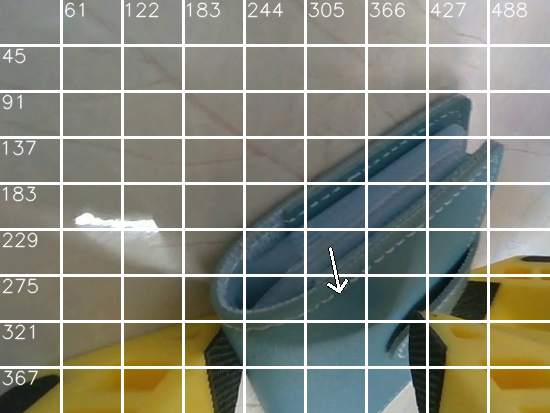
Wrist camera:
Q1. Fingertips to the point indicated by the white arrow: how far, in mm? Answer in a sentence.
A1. It's 24 millimetres.

